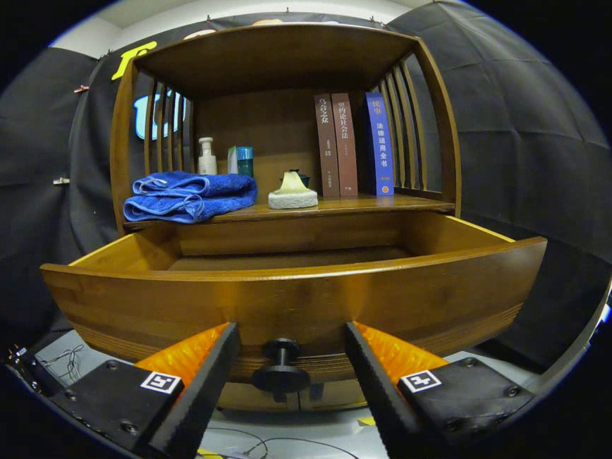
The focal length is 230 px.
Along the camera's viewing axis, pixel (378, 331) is 0.121 m out.
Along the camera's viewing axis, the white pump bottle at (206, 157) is 0.476 m out.
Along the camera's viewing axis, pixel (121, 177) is 0.276 m out.
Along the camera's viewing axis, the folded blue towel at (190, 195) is 0.261 m out.
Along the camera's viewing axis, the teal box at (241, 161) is 0.482 m out.
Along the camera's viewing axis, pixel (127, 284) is 0.129 m out.
